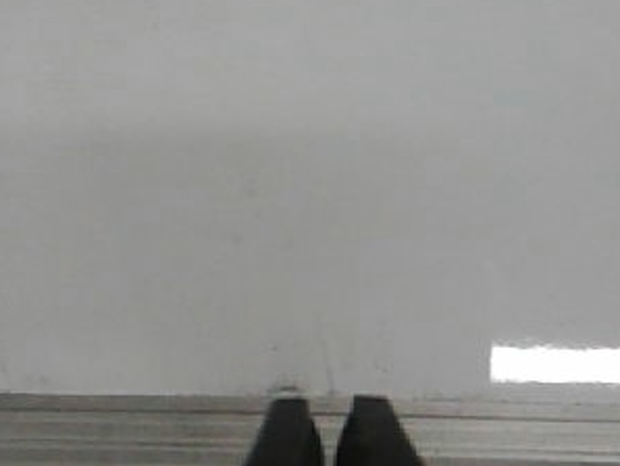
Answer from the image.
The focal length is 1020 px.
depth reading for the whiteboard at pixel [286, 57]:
0.198 m.
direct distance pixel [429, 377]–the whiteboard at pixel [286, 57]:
0.067 m.
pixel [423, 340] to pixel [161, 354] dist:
0.048 m.
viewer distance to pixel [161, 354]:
0.191 m.
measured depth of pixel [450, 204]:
0.193 m.
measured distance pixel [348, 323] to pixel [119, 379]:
0.044 m.
